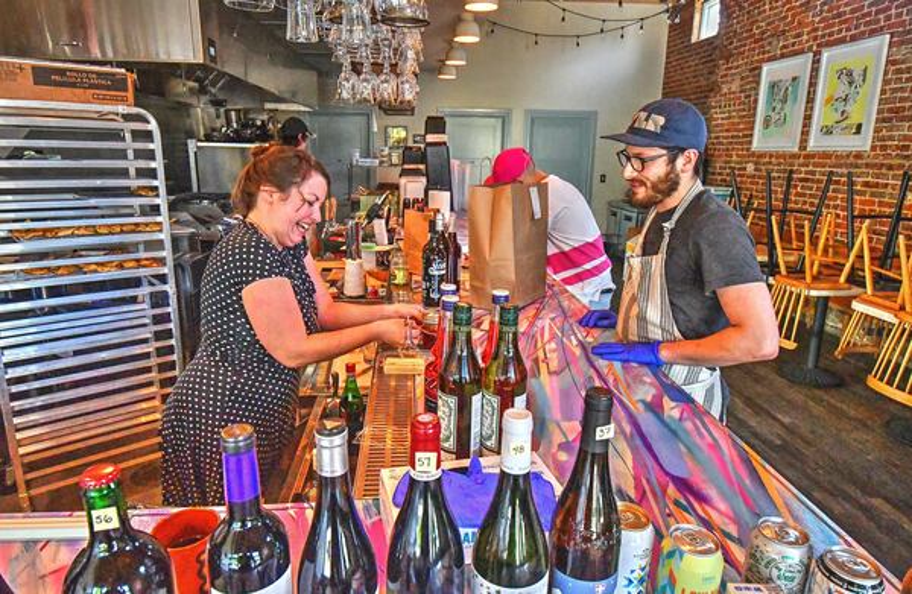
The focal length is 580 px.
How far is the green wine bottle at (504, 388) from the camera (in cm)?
101.4
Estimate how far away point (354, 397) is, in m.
1.867
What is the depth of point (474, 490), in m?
0.730
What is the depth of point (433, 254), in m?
2.033
